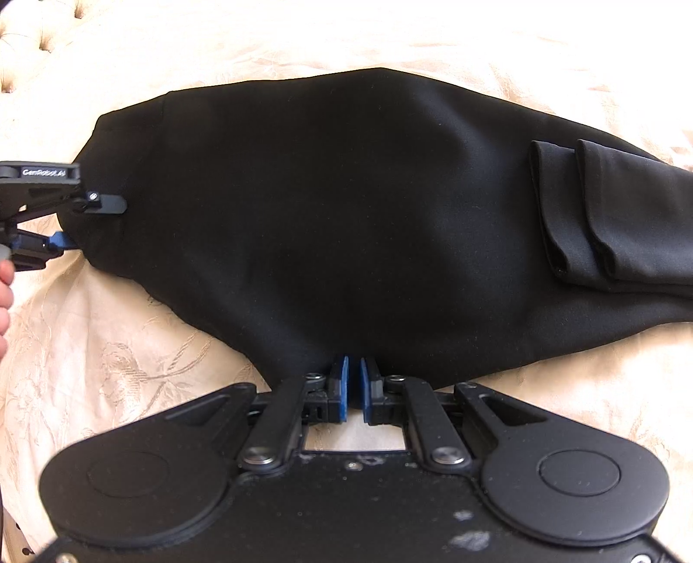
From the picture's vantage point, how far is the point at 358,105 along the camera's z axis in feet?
0.53

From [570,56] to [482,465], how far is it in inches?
13.84

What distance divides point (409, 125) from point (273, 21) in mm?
277

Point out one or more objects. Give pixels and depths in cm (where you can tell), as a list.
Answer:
- cream bedspread (129,359): 16.3 cm
- tufted headboard (26,34)

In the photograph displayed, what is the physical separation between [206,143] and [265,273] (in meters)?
0.11

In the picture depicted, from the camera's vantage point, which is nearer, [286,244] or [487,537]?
[487,537]

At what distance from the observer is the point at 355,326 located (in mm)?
134

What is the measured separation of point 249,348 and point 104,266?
0.14 metres

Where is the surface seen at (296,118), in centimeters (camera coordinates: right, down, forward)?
(-3.4, -9.7, 16.9)

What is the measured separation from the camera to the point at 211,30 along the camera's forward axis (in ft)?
0.97

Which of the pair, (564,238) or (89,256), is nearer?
(564,238)

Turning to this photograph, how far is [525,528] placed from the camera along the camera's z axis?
0.111 feet

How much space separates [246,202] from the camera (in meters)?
0.15

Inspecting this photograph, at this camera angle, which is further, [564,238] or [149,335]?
[149,335]

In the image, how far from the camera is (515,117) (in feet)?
0.49

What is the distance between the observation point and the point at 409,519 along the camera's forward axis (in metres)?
0.04

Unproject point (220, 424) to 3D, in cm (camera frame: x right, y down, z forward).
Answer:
(-3.1, 3.2, 6.5)

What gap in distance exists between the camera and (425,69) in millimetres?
203
